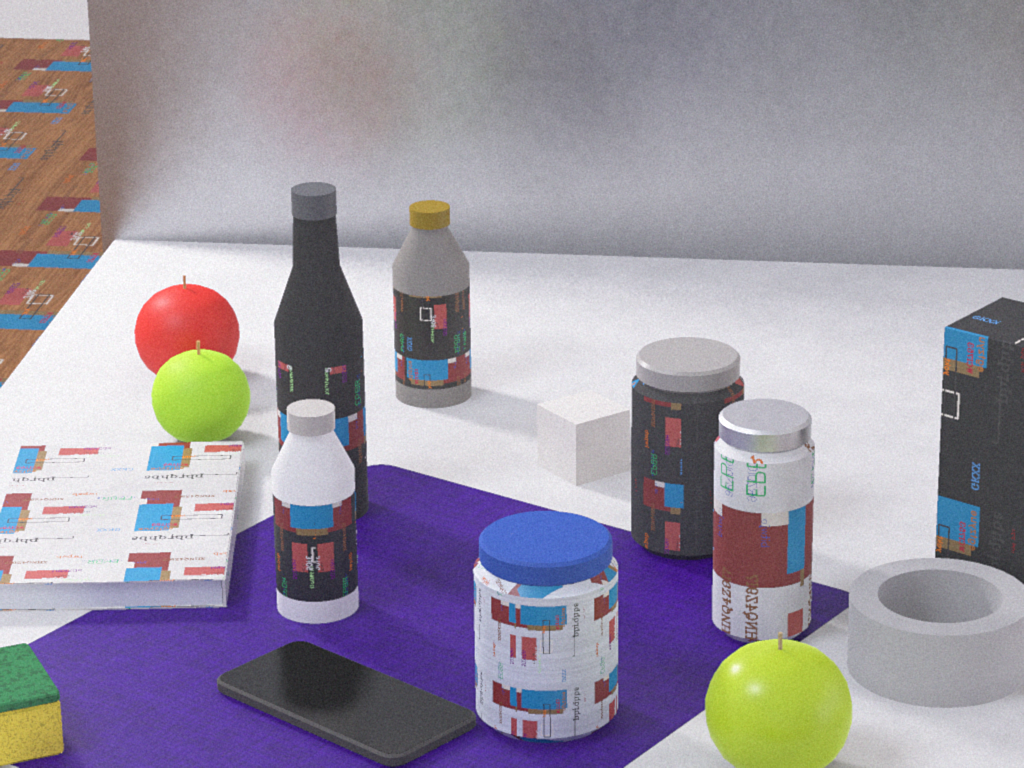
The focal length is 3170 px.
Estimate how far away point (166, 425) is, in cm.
226.9
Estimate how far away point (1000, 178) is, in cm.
259.4
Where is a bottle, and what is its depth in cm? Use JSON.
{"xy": [322, 331], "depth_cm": 210.1}
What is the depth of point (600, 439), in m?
2.211
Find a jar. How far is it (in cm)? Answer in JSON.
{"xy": [678, 442], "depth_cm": 205.7}
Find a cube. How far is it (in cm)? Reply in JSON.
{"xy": [583, 437], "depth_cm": 220.2}
